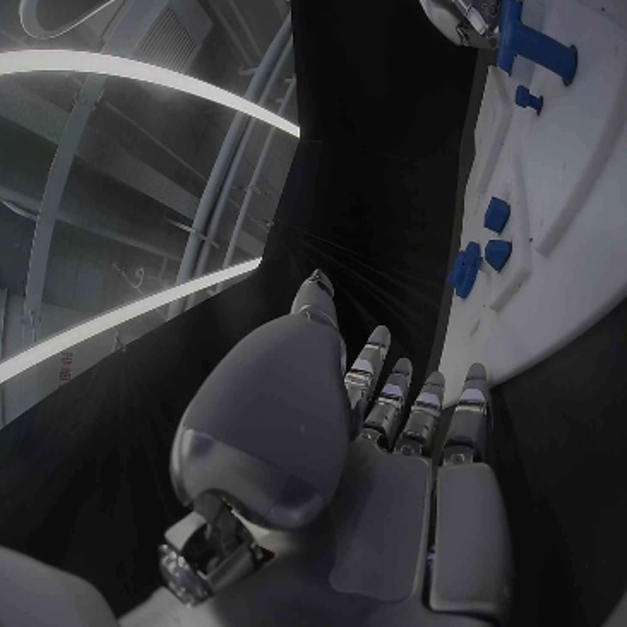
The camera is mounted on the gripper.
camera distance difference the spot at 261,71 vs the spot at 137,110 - 58 cm.
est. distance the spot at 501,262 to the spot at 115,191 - 246 cm.
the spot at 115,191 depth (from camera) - 148 cm.
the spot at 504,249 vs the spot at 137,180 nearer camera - The spot at 504,249.
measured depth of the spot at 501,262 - 13 cm.
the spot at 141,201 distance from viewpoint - 172 cm.
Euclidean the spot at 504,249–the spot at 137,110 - 245 cm.
